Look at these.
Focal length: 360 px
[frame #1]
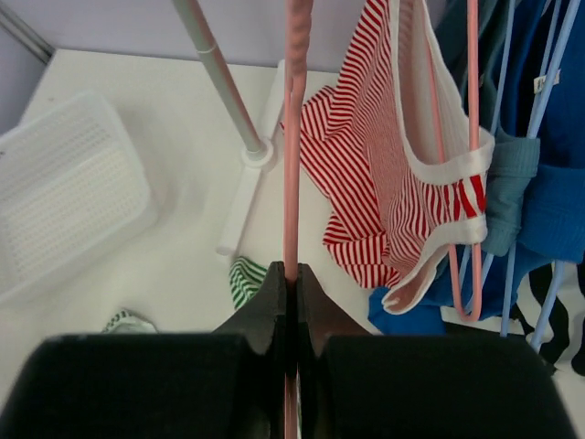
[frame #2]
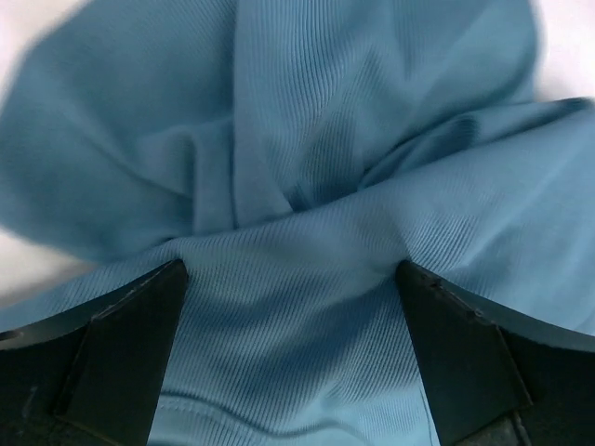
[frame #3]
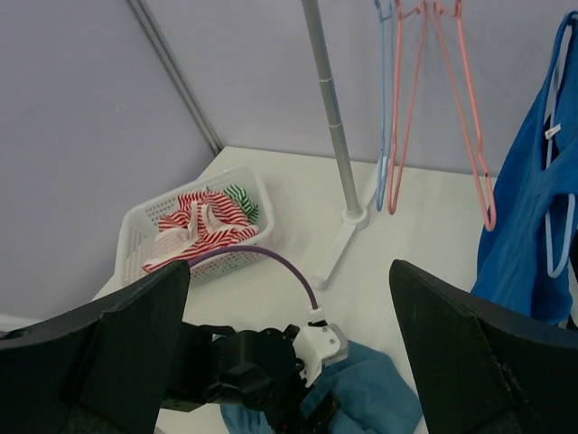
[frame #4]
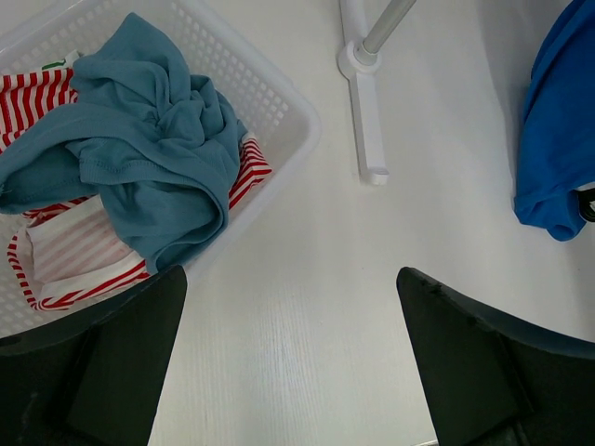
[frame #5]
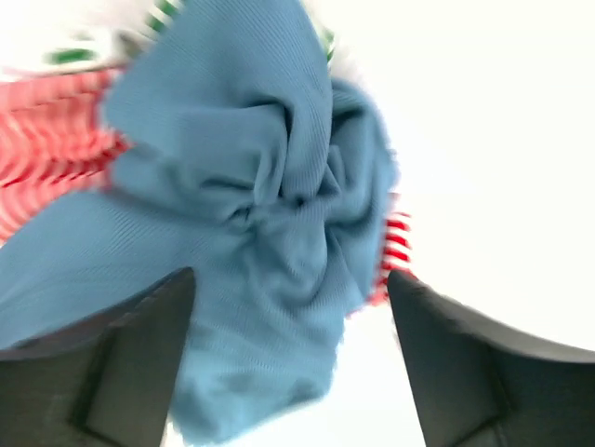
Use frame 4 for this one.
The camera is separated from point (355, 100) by 0.501 m.
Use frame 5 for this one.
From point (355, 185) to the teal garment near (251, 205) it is 0.058 m.
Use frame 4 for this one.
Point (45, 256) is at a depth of 0.304 m.
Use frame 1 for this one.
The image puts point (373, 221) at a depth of 0.515 m.
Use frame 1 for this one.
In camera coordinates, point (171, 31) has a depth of 0.636 m.
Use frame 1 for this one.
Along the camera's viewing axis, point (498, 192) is 0.192 m out.
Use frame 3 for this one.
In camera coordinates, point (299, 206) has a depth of 0.850 m.
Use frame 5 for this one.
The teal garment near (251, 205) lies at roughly 0.178 m from the camera.
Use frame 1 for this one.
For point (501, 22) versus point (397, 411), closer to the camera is point (397, 411).
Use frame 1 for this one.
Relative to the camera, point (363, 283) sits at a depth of 0.511 m.
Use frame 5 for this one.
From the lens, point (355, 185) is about 0.197 m away.
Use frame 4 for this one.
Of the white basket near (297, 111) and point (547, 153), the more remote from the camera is point (547, 153).
